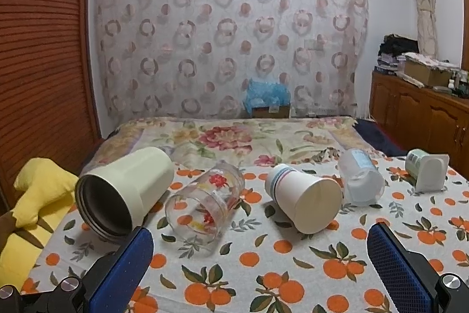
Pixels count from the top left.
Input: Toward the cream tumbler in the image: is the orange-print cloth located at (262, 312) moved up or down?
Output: Up.
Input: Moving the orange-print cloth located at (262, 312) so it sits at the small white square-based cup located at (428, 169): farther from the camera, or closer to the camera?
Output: Farther.
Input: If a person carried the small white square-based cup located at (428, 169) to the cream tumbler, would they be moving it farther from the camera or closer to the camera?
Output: Closer.
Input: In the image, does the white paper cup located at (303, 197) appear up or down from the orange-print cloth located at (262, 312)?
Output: Up.
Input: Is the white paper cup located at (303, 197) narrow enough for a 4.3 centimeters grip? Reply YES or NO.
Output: NO.
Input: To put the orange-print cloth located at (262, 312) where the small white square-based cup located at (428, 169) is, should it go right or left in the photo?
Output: Right.
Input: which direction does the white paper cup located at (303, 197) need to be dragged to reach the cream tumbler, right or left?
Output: Left.
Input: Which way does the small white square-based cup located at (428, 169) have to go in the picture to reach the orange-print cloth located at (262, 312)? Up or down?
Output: Down.
